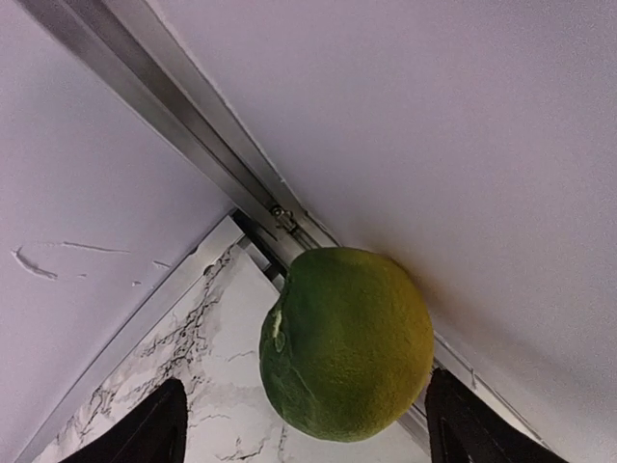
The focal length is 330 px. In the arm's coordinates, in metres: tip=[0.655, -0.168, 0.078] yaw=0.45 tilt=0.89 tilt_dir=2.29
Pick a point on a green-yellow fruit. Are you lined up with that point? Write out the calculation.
Green-yellow fruit: pixel (345, 344)
Spot straight below the gripper: (309, 395)
Gap right in the picture ≈ 0.013 m
Gap up in the picture ≈ 0.016 m
Picture right, in the arm's axes = (cos(yaw), sin(yaw)) = (cos(0.45), sin(0.45)) = (0.900, 0.435)
Picture up, in the arm's axes = (-sin(yaw), cos(yaw)) = (-0.435, 0.900)
Move = gap right × picture right + gap up × picture up = 0.013 × (0.900, 0.435) + 0.016 × (-0.435, 0.900) = (0.005, 0.020) m
Goal = tip + move = (0.655, -0.168) + (0.005, 0.020) = (0.660, -0.148) m
Distance to move = √(0.005² + 0.020²) = 0.021 m
Lined up (within 0.02 m)? 0.021 ≥ 0.02, so no
